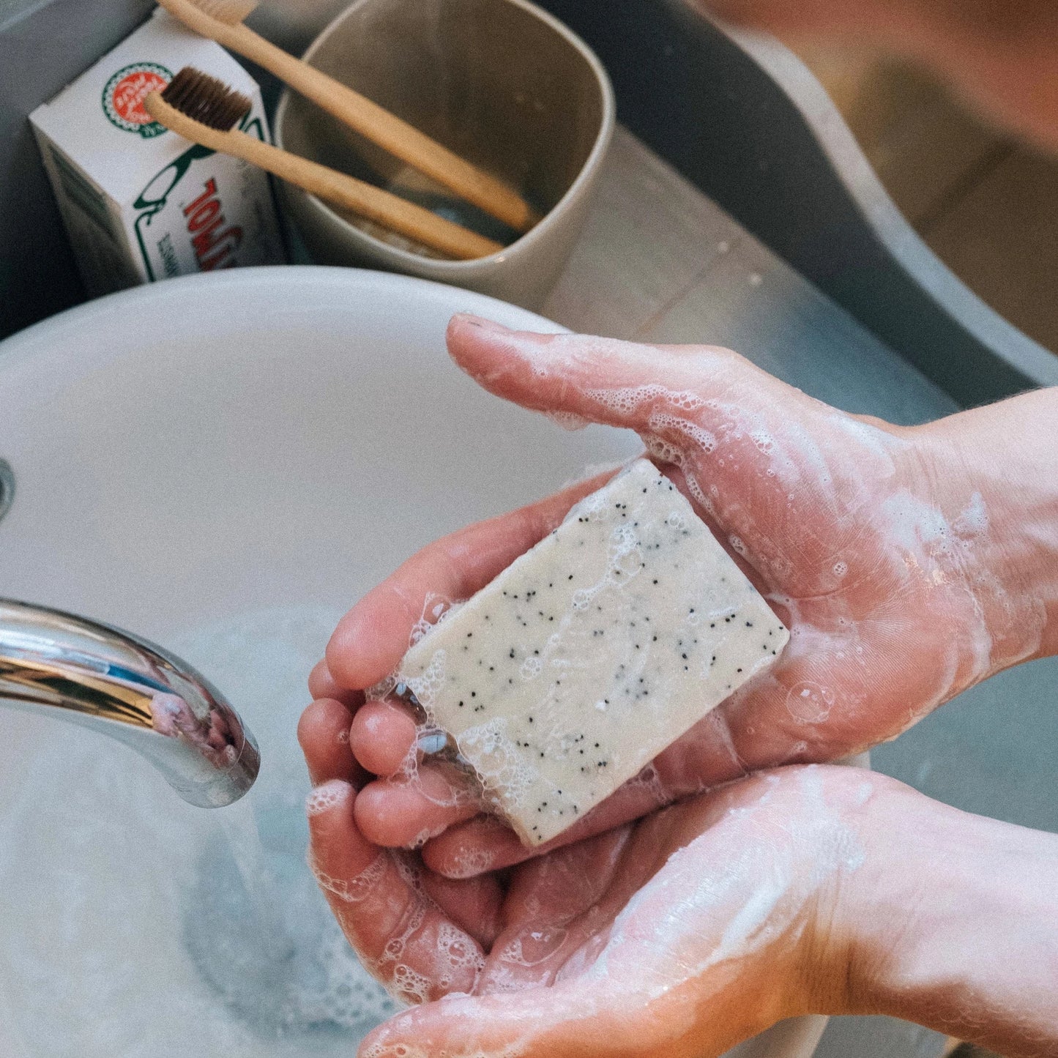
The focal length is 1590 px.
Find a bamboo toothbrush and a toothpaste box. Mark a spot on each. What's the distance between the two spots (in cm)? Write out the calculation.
Bamboo toothbrush: pixel (220, 133), depth ≈ 45.5 cm
Toothpaste box: pixel (152, 169), depth ≈ 45.2 cm
Gap in the image plane ≈ 2.2 cm
Depth gap = 45.5 - 45.2 = 0.3 cm
Distance = √(gap in the image plane² + depth gap²) = √(2.2² + 0.3²) = 2.2 cm
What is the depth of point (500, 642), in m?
0.413
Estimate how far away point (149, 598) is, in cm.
50.4
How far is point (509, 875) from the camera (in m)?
0.440
